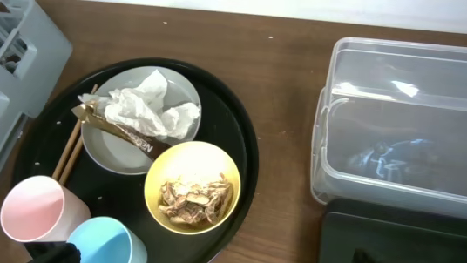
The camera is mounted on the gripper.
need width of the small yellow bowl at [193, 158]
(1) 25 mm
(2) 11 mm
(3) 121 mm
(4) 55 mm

3

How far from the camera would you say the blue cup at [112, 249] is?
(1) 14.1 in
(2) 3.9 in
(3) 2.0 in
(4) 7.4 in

1

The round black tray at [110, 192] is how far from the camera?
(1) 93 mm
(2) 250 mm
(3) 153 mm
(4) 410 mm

4

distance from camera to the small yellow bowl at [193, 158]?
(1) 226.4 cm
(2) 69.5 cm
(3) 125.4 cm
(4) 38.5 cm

4

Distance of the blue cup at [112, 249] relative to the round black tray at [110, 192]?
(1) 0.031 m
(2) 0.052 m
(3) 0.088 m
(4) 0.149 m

3

